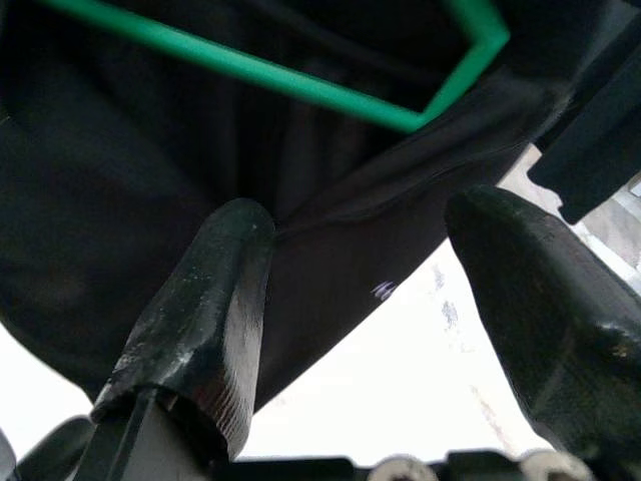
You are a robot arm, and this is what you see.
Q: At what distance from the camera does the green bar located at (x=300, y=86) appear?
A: 11.7 cm
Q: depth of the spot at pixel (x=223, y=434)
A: 6.2 cm
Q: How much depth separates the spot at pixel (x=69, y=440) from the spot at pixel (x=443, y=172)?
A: 5.9 cm
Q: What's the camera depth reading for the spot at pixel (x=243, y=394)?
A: 6.5 cm
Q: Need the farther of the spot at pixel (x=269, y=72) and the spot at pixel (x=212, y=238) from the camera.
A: the spot at pixel (x=269, y=72)
